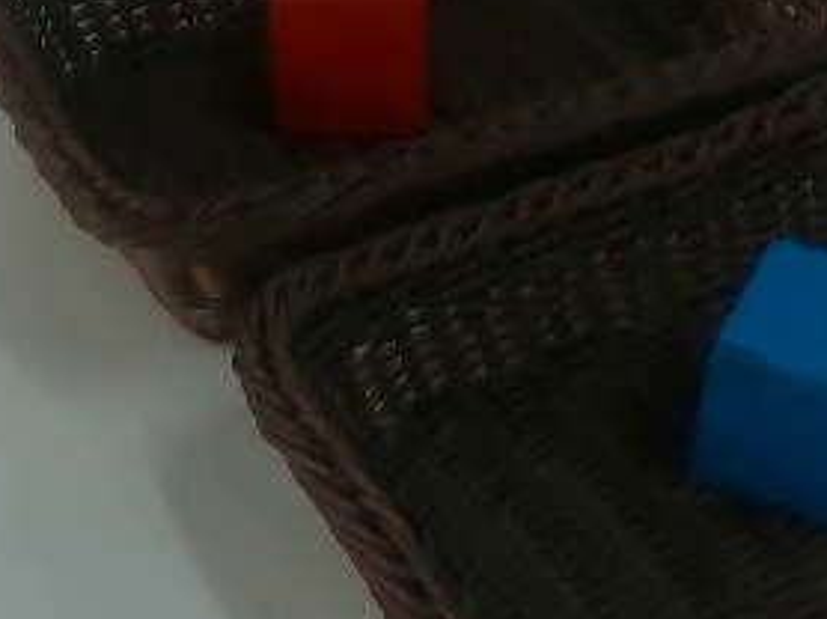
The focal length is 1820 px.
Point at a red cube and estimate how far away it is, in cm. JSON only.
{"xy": [355, 28], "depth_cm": 57.8}
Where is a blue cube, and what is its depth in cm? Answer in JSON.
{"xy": [819, 385], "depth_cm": 46.6}
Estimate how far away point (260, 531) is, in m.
0.528
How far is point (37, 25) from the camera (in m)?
0.626
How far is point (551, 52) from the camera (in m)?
0.639
